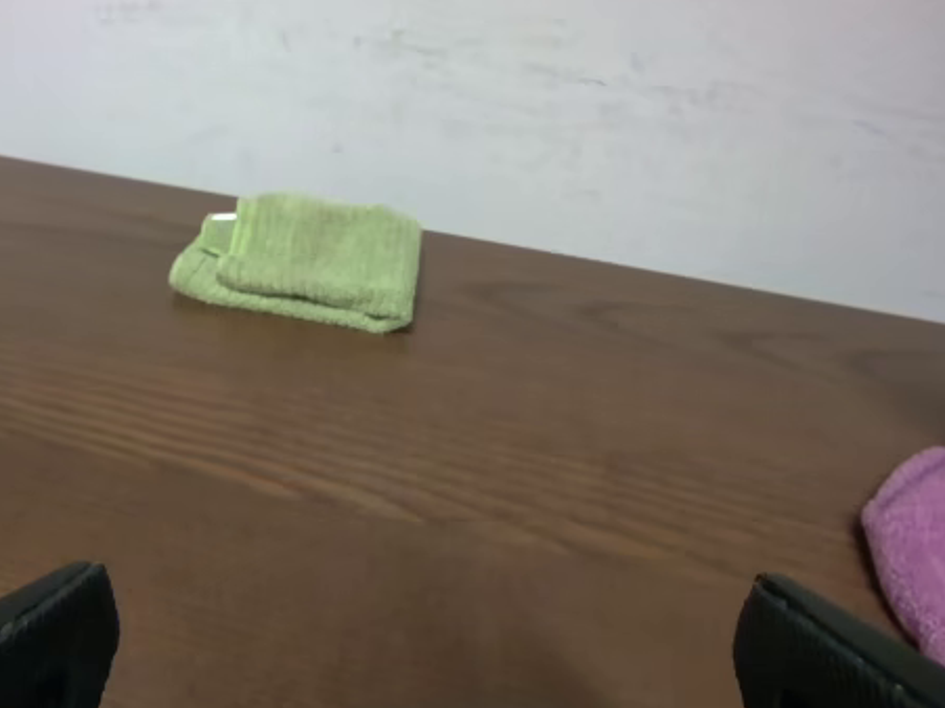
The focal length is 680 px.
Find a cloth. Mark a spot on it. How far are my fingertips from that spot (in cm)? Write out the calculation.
Where the fingertips would meet: at (416, 603), depth ≈ 9.5 cm
Cloth: at (313, 258), depth ≈ 48.2 cm
Forward = object depth - fingertip depth = 48.2 - 9.5 = 38.7 cm
Right of the fingertips ≈ -7.7 cm
Down from the fingertips ≈ -10.7 cm
Distance = √(forward² + right² + down²) = √(38.7² + (-7.7)² + (-10.7)²) = 40.9 cm
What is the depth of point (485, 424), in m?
0.396
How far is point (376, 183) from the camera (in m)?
0.624
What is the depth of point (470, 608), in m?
0.289
